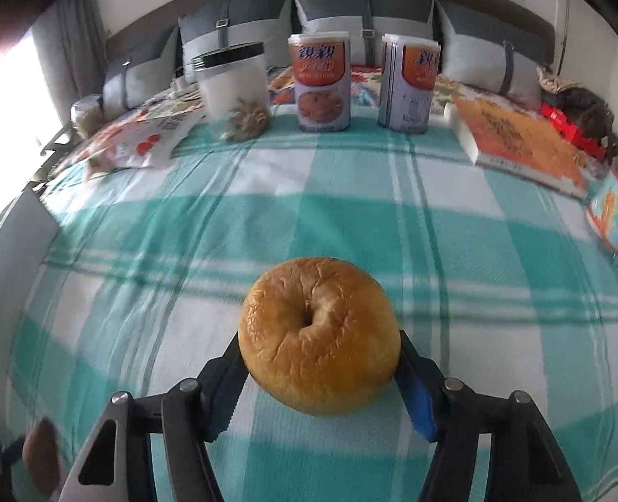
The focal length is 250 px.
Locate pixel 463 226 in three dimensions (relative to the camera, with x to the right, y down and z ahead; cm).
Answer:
(11.9, -2.1, 16.8)

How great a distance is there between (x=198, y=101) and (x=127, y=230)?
27.60 inches

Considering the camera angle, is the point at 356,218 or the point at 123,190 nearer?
the point at 356,218

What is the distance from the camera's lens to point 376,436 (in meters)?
0.095

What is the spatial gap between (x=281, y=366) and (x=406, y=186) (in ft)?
0.586

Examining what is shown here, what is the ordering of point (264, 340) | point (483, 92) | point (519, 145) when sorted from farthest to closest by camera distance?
point (483, 92) → point (519, 145) → point (264, 340)

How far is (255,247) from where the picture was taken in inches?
6.82

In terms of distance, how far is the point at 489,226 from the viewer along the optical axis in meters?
0.166

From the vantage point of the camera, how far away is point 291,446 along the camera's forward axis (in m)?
0.096

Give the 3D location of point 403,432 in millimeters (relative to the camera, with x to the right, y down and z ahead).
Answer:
(46, 89, 94)

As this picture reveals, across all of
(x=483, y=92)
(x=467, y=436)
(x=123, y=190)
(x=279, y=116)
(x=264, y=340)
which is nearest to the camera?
(x=467, y=436)

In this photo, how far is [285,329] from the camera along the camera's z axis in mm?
84

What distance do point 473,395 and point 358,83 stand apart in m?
0.780

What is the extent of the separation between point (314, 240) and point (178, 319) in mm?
105

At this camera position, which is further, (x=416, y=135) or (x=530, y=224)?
(x=416, y=135)

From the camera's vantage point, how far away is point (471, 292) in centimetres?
13.5

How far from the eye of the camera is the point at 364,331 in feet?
0.265

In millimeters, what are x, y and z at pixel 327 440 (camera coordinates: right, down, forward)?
(8, 91, 97)

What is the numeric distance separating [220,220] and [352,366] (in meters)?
0.159

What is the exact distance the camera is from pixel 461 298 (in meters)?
0.134

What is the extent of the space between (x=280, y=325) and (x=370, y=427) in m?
0.073

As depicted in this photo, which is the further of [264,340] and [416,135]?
[416,135]

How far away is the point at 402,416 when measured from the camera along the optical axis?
0.099 meters
